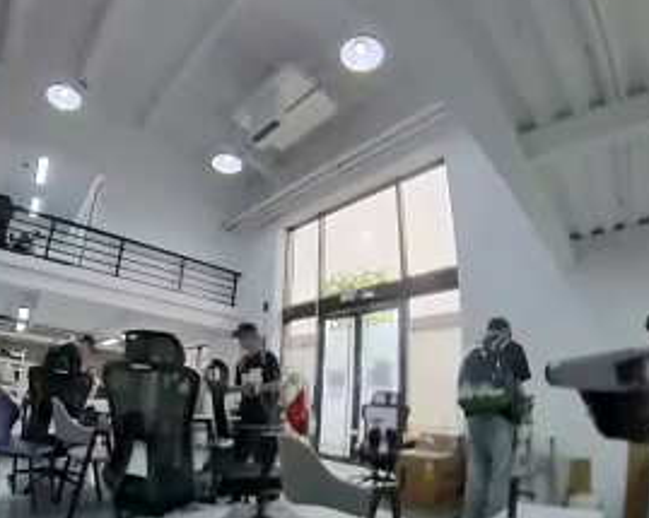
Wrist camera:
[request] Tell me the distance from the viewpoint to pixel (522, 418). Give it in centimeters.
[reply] 216.6 cm
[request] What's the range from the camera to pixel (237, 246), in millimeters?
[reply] 8003 mm
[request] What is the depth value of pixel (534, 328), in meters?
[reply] 3.712 m
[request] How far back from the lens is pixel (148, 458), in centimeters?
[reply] 130.8 cm
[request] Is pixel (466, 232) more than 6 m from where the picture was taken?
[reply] No
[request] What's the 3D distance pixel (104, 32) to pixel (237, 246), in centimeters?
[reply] 491.7 cm
